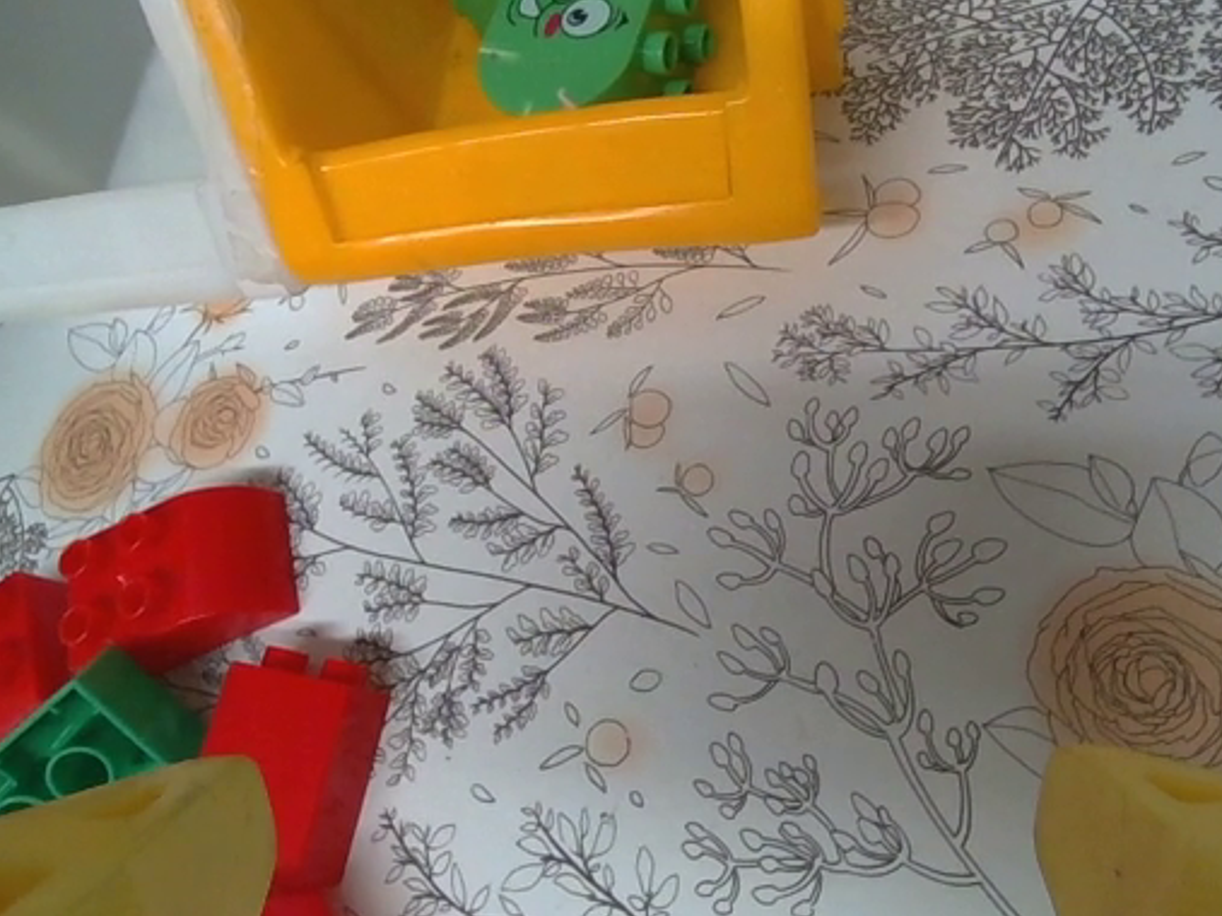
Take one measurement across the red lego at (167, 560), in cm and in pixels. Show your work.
Physical size ≈ 3.4 cm
Opposite edges: (146, 512), (206, 649)
Size in pixels = √((206 - 146)² + (649 - 512)²) = 150 px
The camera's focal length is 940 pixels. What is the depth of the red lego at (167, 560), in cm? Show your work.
Distance from the camera = focal length × physical size / size in pixels = 940 × 3.4 / 150 = 21.3 cm
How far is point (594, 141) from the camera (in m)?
0.18
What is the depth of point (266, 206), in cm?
20.2
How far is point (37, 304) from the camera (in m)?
0.24
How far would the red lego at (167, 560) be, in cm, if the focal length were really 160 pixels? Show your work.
Distance from the camera = focal length × physical size / size in pixels = 160 × 3.4 / 150 = 3.6 cm
